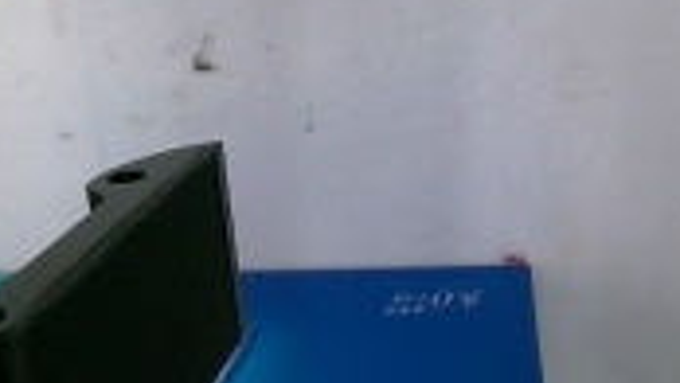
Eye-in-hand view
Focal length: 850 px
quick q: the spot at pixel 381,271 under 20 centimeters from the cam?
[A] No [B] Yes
A
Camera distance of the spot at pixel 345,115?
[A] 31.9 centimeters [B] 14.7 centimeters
A
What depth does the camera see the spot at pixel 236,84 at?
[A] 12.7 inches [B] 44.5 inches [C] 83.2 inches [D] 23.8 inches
A
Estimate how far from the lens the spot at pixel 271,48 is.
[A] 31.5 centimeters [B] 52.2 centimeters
A
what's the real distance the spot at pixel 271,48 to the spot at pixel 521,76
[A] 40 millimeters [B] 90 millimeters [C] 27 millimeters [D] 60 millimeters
B
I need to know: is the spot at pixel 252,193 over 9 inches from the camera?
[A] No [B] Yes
B
